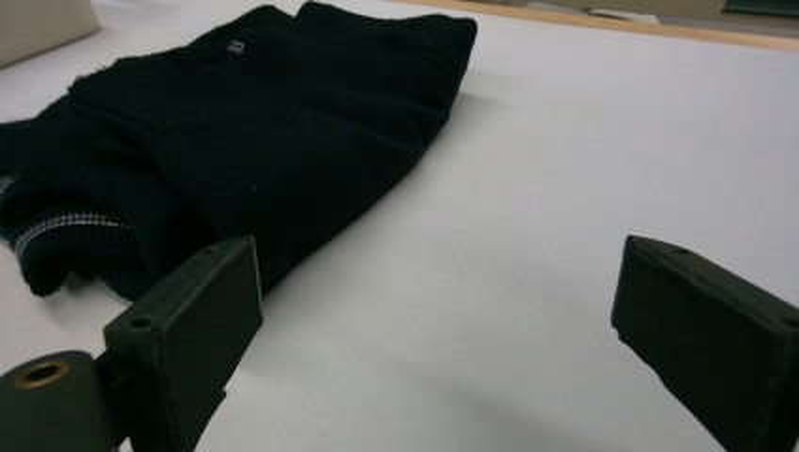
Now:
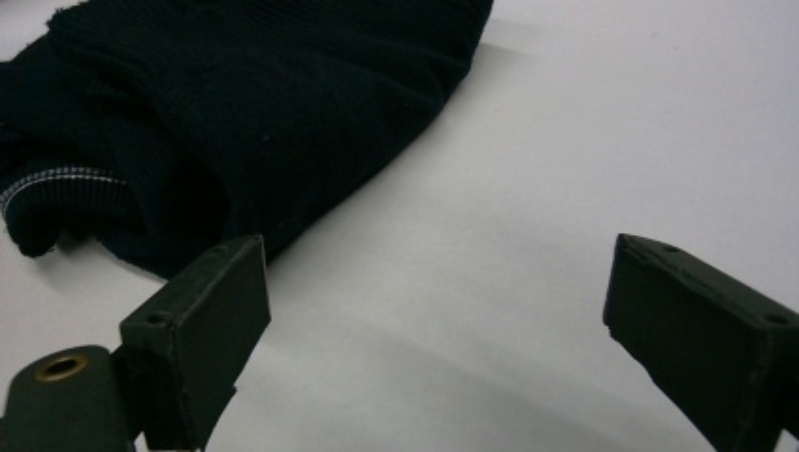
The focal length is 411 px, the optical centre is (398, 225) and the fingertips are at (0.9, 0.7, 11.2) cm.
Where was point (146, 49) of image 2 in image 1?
[153, 110]
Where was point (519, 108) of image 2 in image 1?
[495, 152]
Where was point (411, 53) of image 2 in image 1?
[392, 106]
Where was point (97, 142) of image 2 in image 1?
[105, 191]
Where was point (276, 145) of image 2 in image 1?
[263, 194]
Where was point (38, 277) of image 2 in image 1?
[46, 315]
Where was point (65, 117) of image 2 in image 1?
[79, 169]
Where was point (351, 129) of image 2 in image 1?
[335, 176]
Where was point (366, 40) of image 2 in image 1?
[350, 95]
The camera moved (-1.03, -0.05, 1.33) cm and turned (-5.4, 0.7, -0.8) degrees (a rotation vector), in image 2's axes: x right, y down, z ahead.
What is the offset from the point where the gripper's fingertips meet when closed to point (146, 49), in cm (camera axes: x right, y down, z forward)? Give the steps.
Match in image 1: (153, 110)
Lens distortion: small, but there's too little parallax to triangulate reliably
Depth ≈ 13.9 cm
Right of the camera = (x − centre x) × depth / focal length = (146 − 398) × 13.9 / 411 = -8.5 cm
Down from the camera = (y − centre y) × depth / focal length = (49 − 225) × 13.9 / 411 = -6.0 cm
Offset = (right, down, depth) − fingertips = (-8.5, -6.0, 13.9) − (0.9, 0.7, 11.2) = (-9.4, -6.7, 2.7) cm
Would the fingertips close on that exact spot? no
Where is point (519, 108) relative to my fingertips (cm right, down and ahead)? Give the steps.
Match in image 1: (495, 152)
Lens distortion: small
Without the rotation = (495, 152) rotated by (5.4, -0.7, 0.8) degrees = (493, 113)
Parallax in x = 493 − 519 = -26 px
Pixels from centre = 493 − 398 = 95 px
Depth = (focal length × move right − pixels from centre × move ahead) / parallax = (411 × (-1.03) − 95 × 1.33) / (-26) = (-423.33 − 126.35) / (-26) = -549.68 / (-26) = 21.1 cm
Right of the camera = (x − centre x) × depth / focal length = (519 − 398) × 21.1 / 411 = 6.2 cm
Down from the camera = (y − centre y) × depth / focal length = (108 − 225) × 21.1 / 411 = -6.0 cm
Offset = (right, down, depth) − fingertips = (6.2, -6.0, 21.1) − (0.9, 0.7, 11.2) = (5.3, -6.7, 9.9) cm
Would the fingertips close on that exact spot? no
